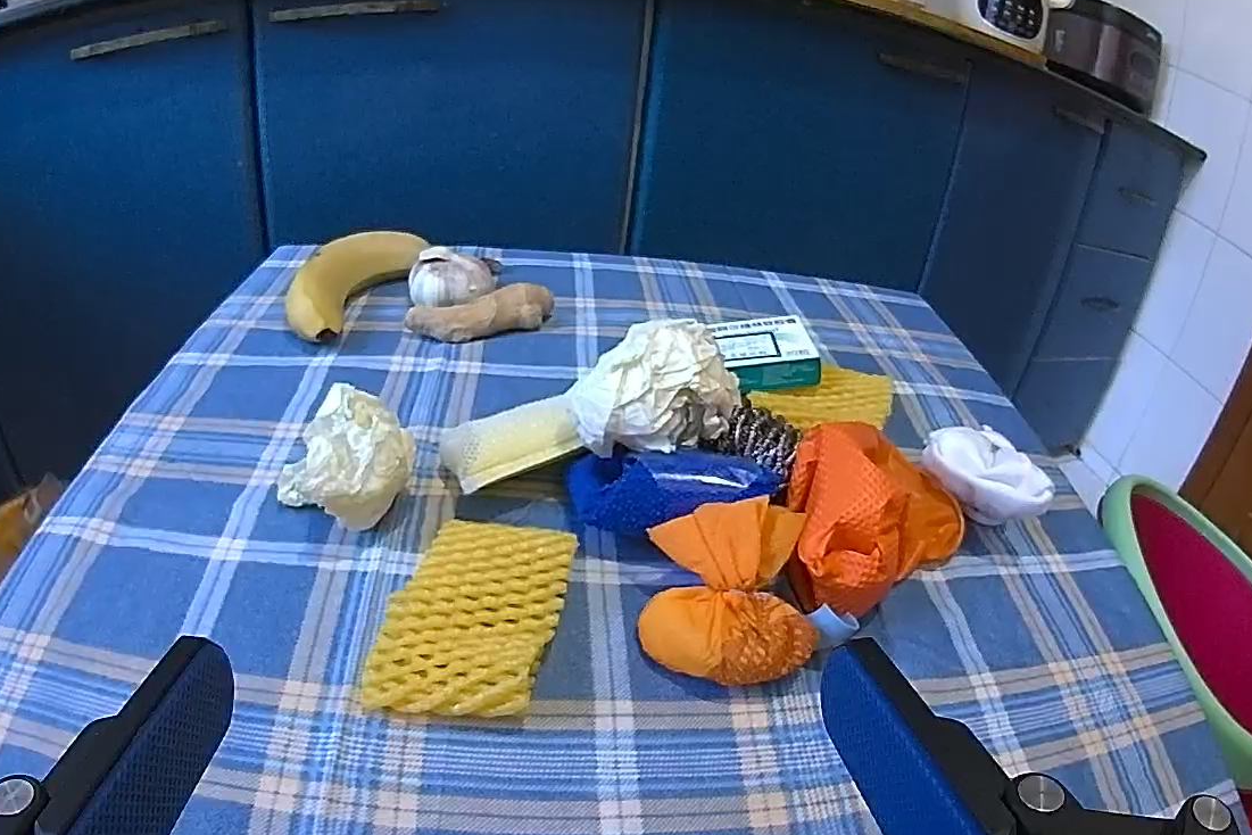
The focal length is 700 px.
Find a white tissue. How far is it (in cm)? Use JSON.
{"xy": [356, 449], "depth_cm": 26.4}
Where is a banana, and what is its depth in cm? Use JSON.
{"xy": [356, 259], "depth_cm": 45.5}
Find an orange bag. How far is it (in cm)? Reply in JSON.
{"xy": [722, 629], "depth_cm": 22.5}
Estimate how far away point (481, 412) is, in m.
0.360
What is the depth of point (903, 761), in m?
0.078
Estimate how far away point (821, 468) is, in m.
0.247
